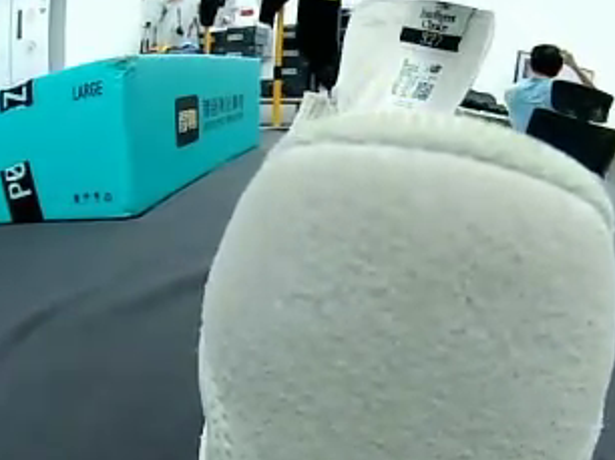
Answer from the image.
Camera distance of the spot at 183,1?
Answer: About 307.1 centimetres.
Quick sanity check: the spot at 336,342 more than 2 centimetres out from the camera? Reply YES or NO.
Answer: YES.
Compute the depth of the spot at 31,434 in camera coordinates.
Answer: About 14.0 centimetres.
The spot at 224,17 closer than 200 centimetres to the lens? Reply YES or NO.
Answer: NO.
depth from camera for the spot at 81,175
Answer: About 38.2 centimetres.
